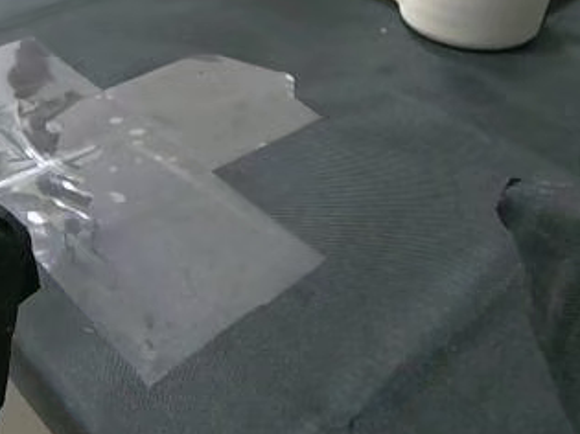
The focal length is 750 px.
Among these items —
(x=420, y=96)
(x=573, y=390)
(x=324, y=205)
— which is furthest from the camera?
(x=420, y=96)

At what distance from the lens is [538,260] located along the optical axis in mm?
97

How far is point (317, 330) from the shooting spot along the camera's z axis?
0.171 m

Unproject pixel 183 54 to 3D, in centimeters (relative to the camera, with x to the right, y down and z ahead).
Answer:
(-3.8, -5.9, 26.3)

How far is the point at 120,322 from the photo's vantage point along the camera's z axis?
6.64 inches

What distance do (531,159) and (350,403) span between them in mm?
105

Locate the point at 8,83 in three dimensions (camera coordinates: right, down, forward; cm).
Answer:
(-9.6, -4.5, 24.3)

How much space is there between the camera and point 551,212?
9.4 centimetres

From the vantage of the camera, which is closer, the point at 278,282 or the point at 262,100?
the point at 278,282

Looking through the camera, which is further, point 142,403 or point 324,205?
point 324,205

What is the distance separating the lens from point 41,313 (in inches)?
6.69

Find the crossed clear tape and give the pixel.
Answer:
(92, 181)

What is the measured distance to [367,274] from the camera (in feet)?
0.608

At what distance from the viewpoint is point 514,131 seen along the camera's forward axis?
236 millimetres

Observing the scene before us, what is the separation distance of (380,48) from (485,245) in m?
0.105

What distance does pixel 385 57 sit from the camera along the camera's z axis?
269 mm

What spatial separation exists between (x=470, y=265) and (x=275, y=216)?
0.050 m

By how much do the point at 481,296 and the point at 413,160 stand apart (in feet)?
0.174
